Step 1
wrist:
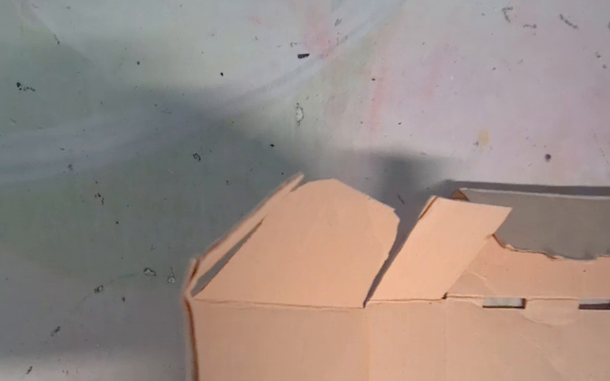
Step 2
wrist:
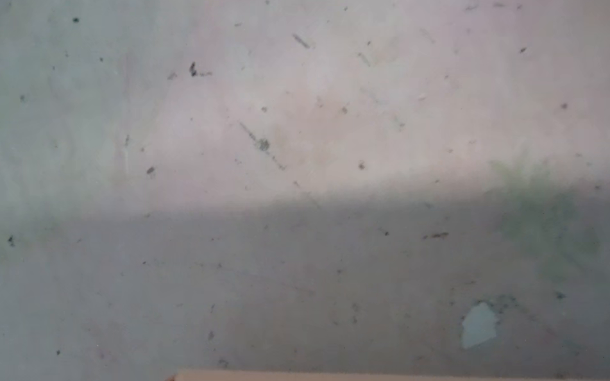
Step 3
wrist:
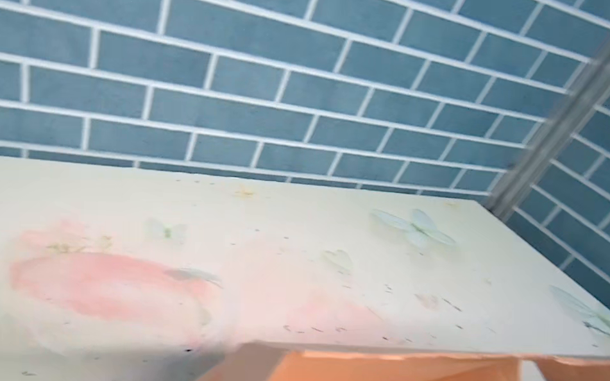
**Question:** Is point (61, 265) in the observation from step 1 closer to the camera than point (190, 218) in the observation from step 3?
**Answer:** Yes.

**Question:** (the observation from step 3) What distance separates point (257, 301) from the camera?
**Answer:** ~38.6 cm.

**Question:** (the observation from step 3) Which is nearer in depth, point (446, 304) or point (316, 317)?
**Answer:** Point (316, 317).

